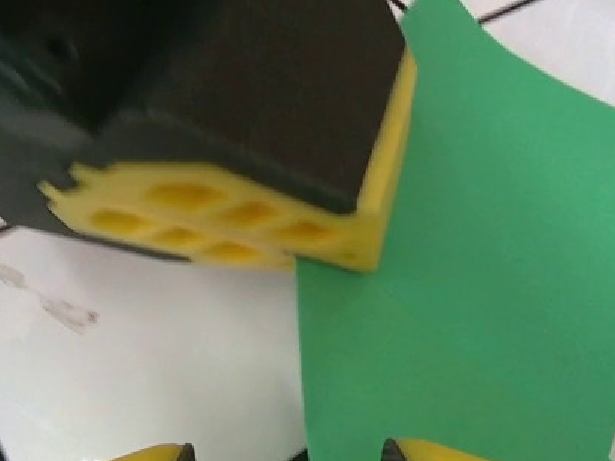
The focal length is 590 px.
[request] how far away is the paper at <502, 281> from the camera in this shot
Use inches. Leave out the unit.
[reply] 6.4
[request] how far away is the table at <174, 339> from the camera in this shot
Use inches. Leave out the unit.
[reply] 6.0
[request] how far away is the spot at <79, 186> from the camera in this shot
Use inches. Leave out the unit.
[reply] 3.2
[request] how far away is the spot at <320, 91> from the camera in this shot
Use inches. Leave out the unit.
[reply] 3.2
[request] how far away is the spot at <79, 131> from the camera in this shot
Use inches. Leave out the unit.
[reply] 2.5
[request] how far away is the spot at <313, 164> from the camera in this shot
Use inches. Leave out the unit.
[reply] 3.1
